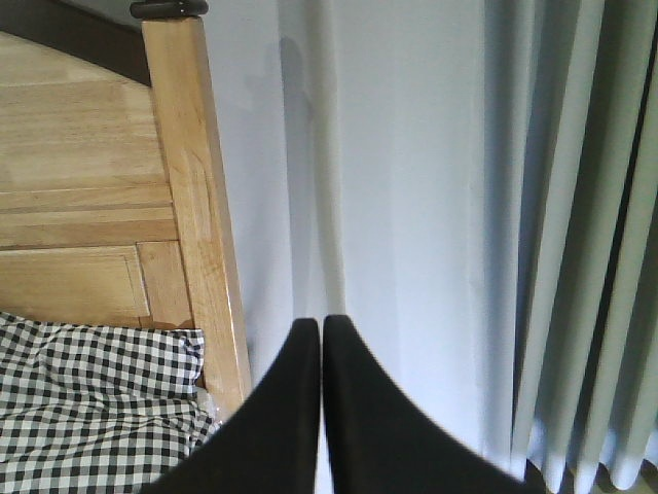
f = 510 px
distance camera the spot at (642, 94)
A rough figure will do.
Approximately 79 centimeters.

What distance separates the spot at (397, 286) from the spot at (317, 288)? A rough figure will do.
Approximately 13 centimeters.

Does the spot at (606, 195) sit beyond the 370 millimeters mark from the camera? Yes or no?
Yes.

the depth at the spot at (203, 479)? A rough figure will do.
Approximately 6 centimeters.

